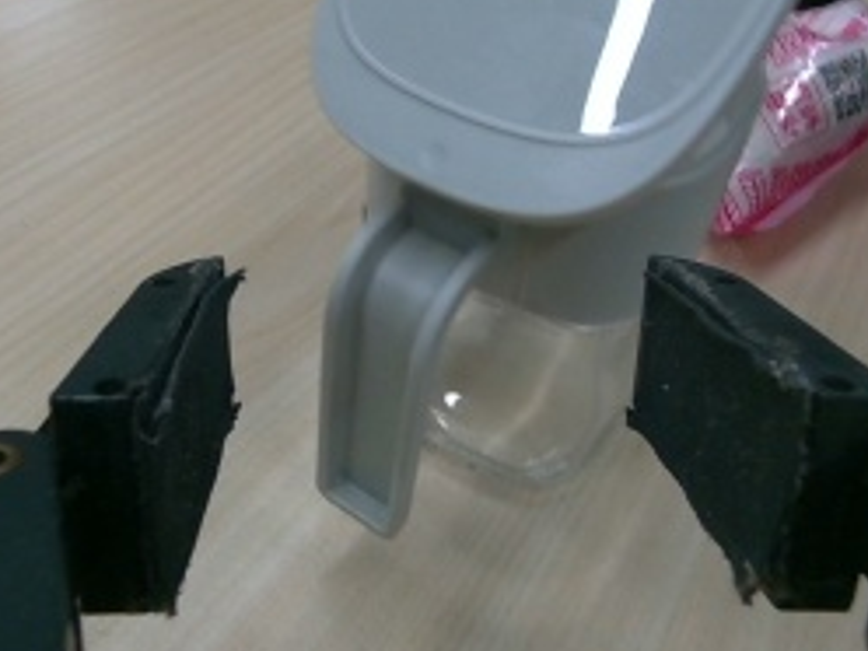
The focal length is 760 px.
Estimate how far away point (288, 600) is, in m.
0.178
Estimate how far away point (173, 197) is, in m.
0.284
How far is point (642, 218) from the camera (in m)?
0.135
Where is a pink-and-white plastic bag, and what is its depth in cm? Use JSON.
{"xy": [852, 78], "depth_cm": 27.3}
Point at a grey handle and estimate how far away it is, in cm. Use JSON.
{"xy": [418, 253], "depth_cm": 13.6}
